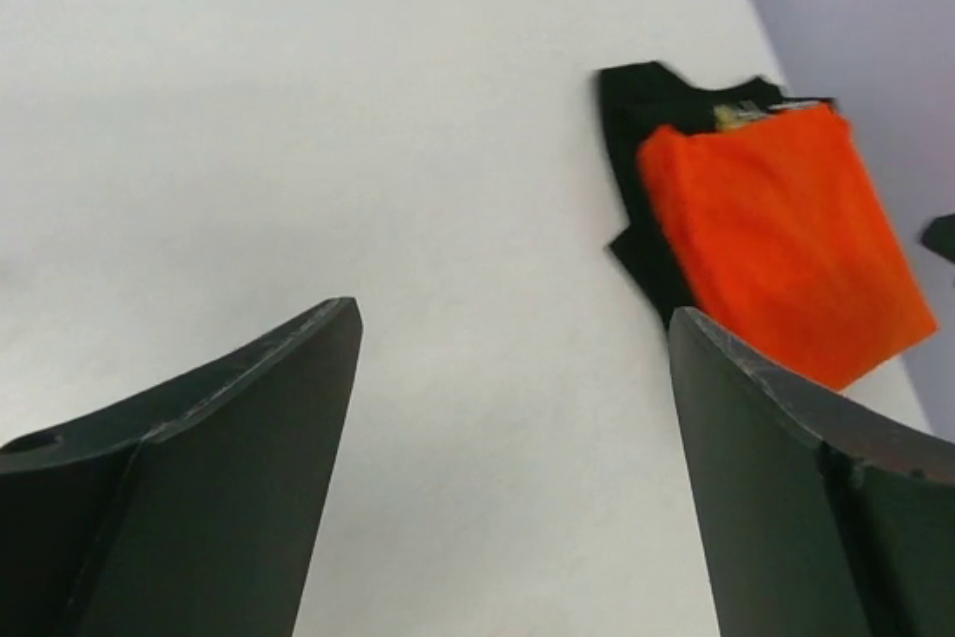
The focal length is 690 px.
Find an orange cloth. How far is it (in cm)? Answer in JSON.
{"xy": [768, 207], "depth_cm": 48.1}
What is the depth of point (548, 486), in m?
0.374
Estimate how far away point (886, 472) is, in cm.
6.5
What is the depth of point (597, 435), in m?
0.402
